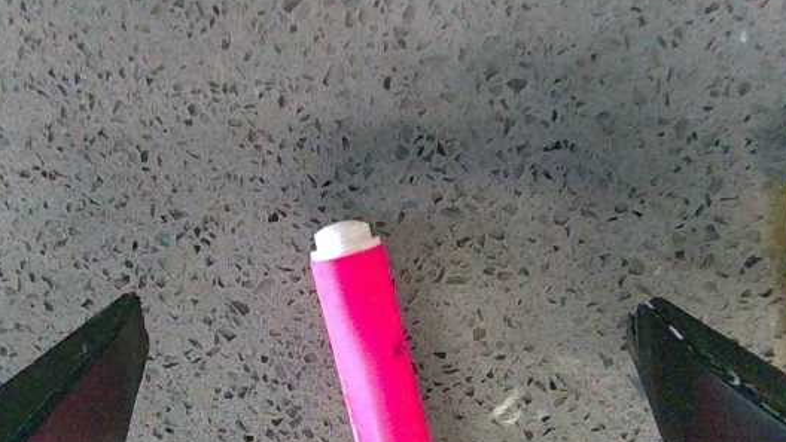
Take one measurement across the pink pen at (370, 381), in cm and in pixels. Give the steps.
Real size: about 1.4 cm
Endpoints: (343, 389), (412, 371)
Size in pixels = sqrt((412 - 343)^2 + (389 - 371)^2) = 71 px
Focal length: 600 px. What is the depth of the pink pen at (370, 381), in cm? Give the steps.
Distance from the camera = focal length * real size / size in pixels = 600 * 1.4 / 71 = 11.8 cm
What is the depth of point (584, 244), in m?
0.120
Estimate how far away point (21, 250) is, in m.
0.147
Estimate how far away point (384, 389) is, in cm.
11.7
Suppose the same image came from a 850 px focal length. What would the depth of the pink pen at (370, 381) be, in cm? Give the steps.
Distance from the camera = focal length * real size / size in pixels = 850 * 1.4 / 71 = 16.8 cm
